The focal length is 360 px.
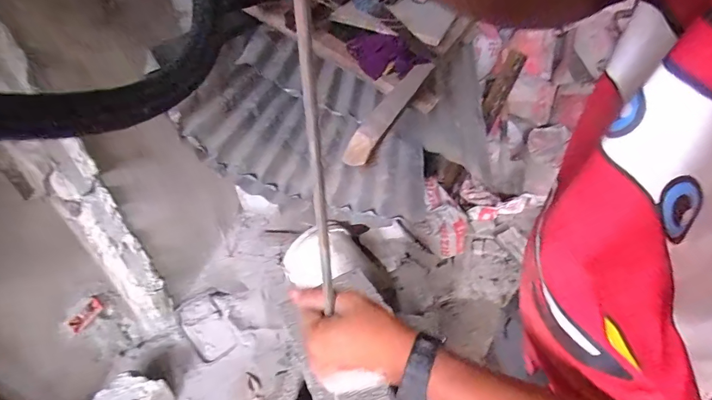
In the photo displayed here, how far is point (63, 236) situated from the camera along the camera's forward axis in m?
1.028

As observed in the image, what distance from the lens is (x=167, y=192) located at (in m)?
1.350

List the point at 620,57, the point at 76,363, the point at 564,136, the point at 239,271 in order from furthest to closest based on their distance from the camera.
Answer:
the point at 564,136 → the point at 239,271 → the point at 76,363 → the point at 620,57

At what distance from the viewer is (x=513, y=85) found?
190.8 centimetres

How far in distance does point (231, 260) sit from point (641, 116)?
65.32 inches

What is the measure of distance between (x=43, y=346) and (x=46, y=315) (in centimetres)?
9.1

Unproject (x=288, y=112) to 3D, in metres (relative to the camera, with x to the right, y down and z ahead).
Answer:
(-0.231, -0.298, 1.223)

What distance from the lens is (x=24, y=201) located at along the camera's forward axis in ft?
3.017

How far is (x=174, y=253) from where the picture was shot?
1.419 meters

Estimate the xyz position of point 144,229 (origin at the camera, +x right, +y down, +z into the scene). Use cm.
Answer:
(-74.9, 10.4, 127.0)

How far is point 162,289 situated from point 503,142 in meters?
1.723

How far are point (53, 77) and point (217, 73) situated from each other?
0.377 meters

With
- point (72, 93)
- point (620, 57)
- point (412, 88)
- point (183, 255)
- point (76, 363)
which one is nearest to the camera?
point (620, 57)

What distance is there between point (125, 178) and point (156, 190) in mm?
142

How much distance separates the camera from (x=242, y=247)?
67.52 inches

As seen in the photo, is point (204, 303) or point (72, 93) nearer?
point (72, 93)

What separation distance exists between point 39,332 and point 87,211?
0.374 m

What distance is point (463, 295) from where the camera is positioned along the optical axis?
1482 mm

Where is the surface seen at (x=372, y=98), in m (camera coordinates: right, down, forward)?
(0.050, -0.306, 1.093)

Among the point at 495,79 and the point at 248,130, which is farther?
the point at 495,79

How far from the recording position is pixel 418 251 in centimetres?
165.5

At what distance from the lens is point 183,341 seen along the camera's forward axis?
134.6cm

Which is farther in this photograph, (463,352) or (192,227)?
(192,227)
